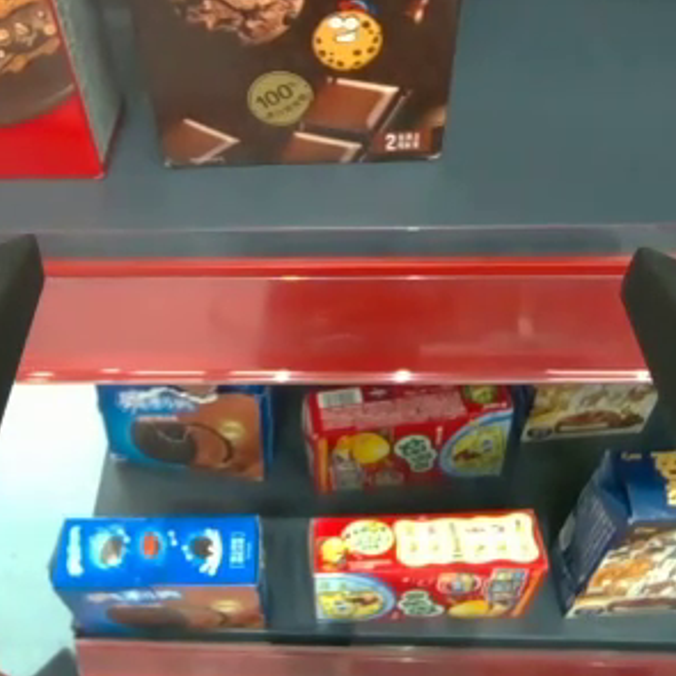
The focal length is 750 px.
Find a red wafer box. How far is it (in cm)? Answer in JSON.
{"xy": [418, 564], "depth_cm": 44.7}
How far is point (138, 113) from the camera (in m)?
0.245
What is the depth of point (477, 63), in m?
0.256
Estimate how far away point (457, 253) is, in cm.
21.0
